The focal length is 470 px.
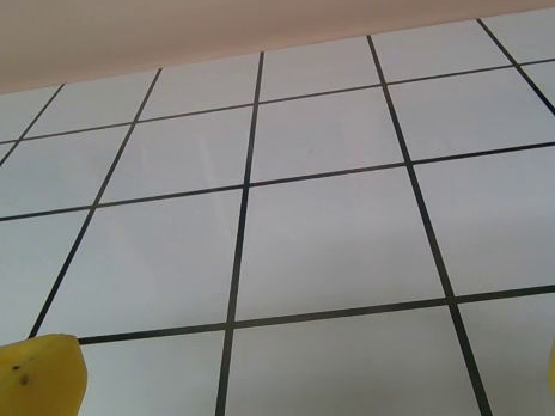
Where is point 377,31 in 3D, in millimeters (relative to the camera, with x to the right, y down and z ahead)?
(98, -173, 451)

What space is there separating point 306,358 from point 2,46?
0.463 metres

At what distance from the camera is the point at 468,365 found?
183 mm

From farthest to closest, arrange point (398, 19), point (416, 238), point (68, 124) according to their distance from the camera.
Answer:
1. point (398, 19)
2. point (68, 124)
3. point (416, 238)

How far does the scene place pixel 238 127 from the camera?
1.137 ft

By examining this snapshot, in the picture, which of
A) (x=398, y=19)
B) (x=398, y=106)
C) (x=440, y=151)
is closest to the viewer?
(x=440, y=151)

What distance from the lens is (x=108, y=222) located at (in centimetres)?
29.3

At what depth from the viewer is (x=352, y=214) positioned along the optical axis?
257 mm

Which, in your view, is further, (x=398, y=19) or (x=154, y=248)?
(x=398, y=19)

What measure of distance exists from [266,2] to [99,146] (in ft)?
0.688

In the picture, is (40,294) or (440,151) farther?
(440,151)

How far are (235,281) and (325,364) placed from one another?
6.5cm

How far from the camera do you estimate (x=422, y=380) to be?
182mm

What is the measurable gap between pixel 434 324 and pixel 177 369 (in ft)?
0.366

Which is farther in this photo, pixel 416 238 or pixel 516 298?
pixel 416 238

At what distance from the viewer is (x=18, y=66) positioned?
0.495 meters

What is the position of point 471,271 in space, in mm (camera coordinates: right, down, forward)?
(90, 29, 214)

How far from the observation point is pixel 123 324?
23.3 centimetres

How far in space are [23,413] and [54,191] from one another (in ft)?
0.905

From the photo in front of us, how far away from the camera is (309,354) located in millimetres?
201

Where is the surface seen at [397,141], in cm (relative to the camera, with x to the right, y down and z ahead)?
(7.7, -4.3, 29.8)

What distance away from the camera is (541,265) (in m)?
0.208

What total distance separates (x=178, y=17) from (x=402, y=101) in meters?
0.249
